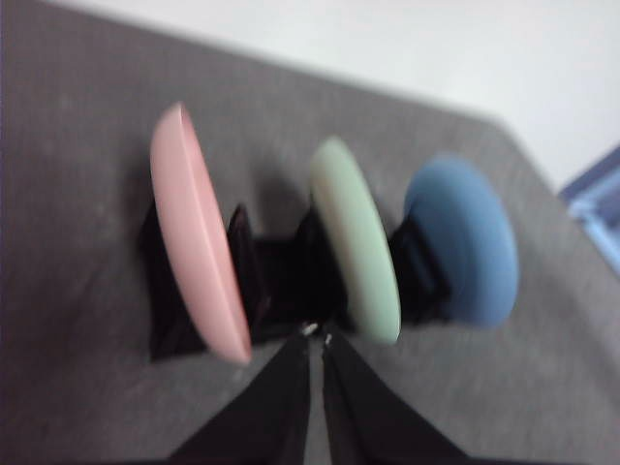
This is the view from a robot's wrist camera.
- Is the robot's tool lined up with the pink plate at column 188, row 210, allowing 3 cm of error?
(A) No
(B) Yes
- A
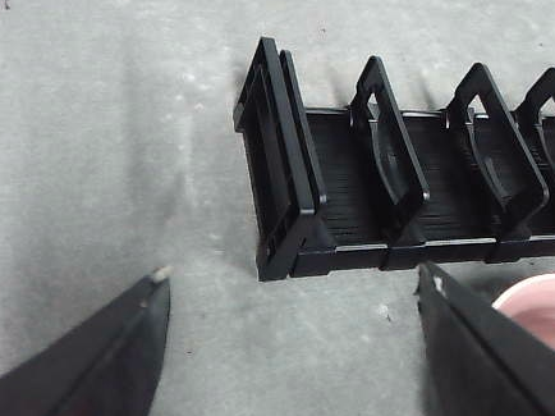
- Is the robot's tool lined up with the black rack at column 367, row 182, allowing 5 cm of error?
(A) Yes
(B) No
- B
